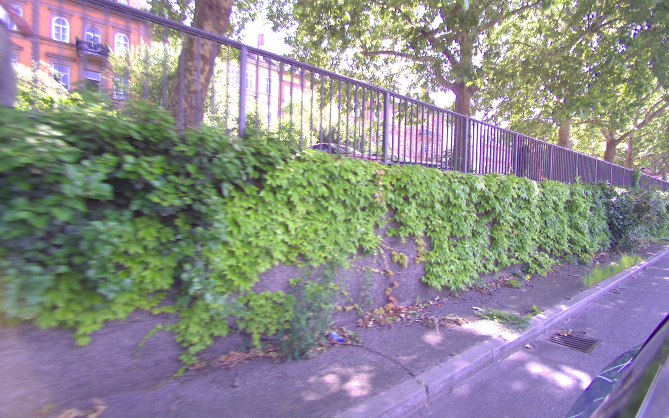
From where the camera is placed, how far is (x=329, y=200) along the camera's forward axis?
3.55m

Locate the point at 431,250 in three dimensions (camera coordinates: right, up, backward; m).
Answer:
(1.39, -0.60, -4.74)

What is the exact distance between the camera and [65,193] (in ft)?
5.98

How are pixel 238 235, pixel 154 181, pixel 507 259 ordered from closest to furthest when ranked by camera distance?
pixel 154 181 → pixel 238 235 → pixel 507 259

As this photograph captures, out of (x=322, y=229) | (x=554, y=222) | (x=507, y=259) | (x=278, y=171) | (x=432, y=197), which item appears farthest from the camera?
(x=554, y=222)

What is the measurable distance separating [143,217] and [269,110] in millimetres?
1535

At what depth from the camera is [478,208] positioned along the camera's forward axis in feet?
18.5

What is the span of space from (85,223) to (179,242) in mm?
577

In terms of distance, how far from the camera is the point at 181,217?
2613 mm

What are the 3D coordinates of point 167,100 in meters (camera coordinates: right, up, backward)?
(-1.29, 0.80, -2.76)

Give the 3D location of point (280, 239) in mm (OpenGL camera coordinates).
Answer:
(-452, -301, -3153)

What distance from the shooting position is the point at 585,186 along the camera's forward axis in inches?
357

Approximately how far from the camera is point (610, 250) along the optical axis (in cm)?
1033

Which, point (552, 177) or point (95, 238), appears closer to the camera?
point (95, 238)

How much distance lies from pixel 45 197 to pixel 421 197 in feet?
12.5

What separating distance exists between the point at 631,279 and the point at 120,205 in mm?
9200

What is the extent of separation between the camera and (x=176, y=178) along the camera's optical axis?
242 centimetres

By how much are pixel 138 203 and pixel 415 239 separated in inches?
133

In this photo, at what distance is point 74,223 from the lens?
209 cm

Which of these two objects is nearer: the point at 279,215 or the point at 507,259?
the point at 279,215

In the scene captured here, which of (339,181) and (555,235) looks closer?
(339,181)

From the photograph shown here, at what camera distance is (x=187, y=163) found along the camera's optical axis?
2.45 metres

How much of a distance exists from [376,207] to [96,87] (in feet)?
9.23
